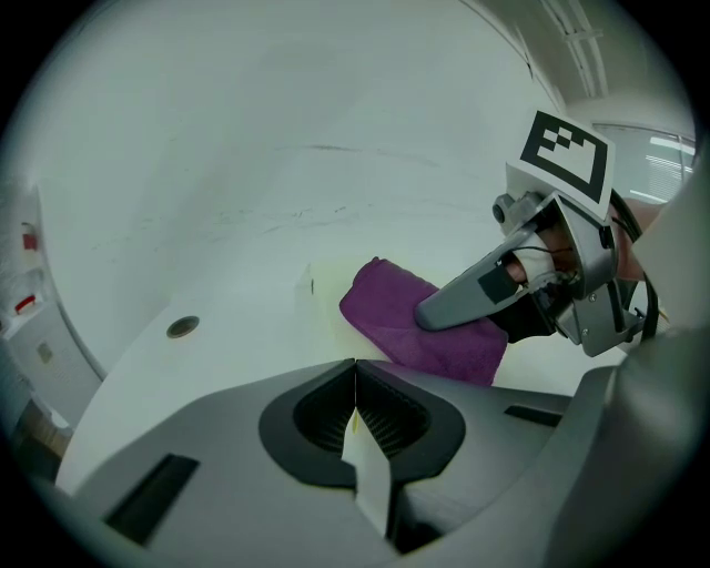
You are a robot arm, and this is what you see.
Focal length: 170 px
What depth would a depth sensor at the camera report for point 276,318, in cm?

27.9

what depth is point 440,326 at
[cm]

12.0

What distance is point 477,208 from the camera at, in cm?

47.6

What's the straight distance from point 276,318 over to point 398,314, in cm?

22.8

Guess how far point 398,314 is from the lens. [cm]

14.1

